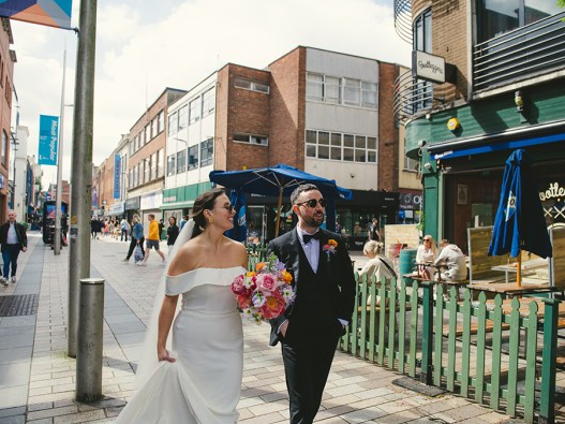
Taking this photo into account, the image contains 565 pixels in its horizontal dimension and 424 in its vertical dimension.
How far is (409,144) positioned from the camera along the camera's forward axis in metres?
12.6

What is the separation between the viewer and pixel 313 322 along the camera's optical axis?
2830 millimetres

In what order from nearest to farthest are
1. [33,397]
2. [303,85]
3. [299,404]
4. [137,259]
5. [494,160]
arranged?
[299,404]
[33,397]
[494,160]
[137,259]
[303,85]

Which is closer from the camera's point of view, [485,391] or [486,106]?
[485,391]

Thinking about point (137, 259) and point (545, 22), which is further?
point (137, 259)

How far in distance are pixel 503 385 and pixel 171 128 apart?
3508cm

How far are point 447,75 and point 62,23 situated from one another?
29.8ft

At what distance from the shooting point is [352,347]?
5337mm

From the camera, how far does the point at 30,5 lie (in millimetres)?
4633

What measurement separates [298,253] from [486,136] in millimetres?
8580

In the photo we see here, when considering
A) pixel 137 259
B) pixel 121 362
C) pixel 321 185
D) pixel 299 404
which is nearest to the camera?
pixel 299 404

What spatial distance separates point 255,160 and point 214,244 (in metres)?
24.5

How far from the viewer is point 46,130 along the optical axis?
24.9 meters

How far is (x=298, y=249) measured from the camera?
295 centimetres

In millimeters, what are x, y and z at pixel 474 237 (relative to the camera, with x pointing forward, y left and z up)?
(7927, -3523, -472)

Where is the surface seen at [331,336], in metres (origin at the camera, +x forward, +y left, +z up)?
(2.87, -0.33, -0.83)

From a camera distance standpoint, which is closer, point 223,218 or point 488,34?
point 223,218

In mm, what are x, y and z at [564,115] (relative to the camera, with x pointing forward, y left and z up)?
(8553, -5595, 1915)

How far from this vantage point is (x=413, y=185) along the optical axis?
1131 inches

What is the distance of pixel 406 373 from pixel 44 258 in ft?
57.3

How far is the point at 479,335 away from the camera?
3.91 m

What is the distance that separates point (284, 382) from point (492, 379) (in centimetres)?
192

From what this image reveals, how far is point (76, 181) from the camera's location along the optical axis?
469 centimetres
